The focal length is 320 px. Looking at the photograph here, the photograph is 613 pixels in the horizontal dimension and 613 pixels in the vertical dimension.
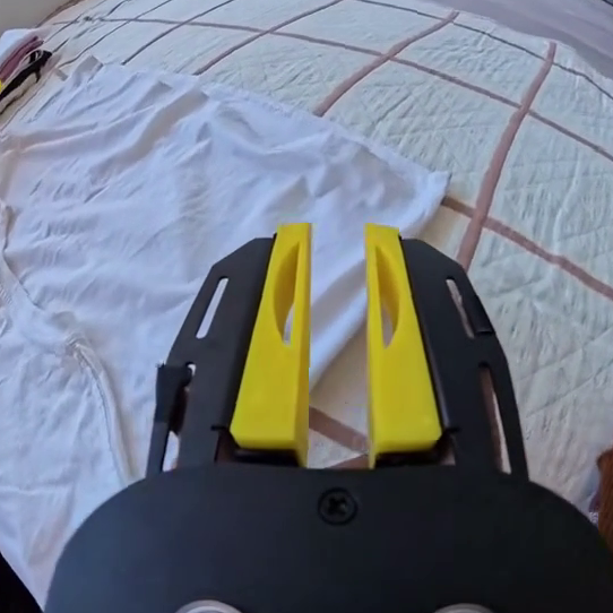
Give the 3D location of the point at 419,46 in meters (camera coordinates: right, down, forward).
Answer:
(0.143, -0.346, 0.315)

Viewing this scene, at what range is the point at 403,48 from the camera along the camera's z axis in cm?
31.5

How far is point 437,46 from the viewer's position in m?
0.31

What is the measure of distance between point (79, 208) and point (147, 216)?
9.0cm

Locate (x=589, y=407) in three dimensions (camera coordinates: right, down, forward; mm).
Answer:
(213, 86, 175)

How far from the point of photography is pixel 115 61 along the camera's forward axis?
363 mm

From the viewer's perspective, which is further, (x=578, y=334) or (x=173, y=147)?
(x=173, y=147)

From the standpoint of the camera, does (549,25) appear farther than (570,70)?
Yes

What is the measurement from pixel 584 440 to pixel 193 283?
32.2 centimetres

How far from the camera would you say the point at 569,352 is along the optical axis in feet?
0.62

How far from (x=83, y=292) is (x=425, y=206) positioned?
29.3 cm

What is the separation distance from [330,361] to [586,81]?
56.2 centimetres

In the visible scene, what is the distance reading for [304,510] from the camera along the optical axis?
4.9 cm

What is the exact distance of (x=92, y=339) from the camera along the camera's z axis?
0.21 metres

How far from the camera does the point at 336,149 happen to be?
0.26 meters

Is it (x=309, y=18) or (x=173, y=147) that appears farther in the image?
(x=309, y=18)

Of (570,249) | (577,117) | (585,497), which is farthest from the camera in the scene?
(577,117)

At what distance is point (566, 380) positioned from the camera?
18.5cm

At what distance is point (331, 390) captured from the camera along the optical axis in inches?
8.00

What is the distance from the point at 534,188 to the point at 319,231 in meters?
0.21

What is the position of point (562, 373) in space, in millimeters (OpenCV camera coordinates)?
(189, 57, 186)

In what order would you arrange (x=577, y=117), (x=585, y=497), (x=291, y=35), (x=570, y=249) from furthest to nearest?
(x=291, y=35)
(x=577, y=117)
(x=570, y=249)
(x=585, y=497)

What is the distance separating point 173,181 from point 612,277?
1.368ft
